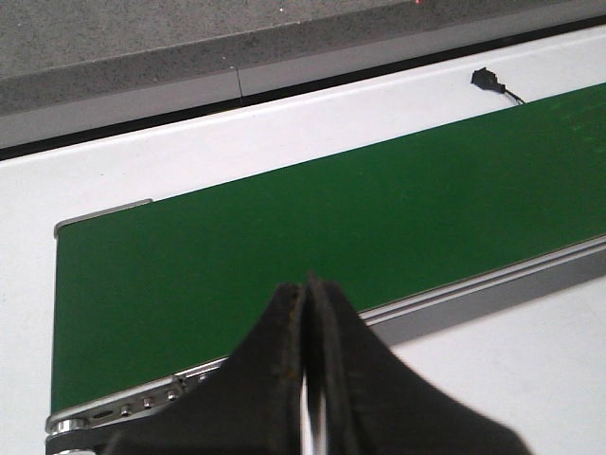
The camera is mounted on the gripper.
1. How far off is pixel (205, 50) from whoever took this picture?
I'd say 49.7 cm.
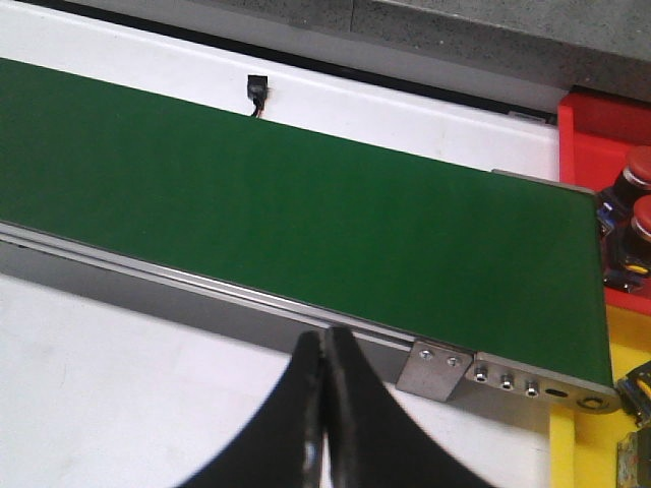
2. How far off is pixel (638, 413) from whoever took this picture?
I'd say 32.5 cm.
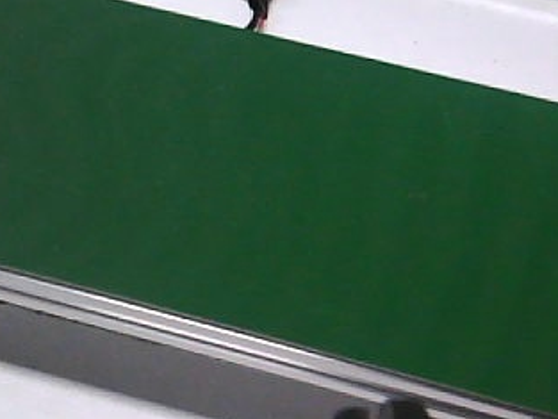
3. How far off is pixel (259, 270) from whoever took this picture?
I'd say 31.4 cm.
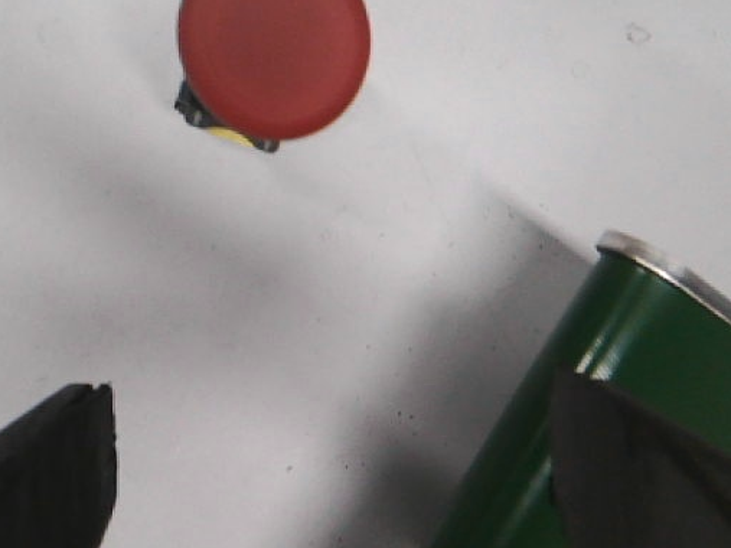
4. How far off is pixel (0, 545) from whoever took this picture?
I'd say 7.5 cm.
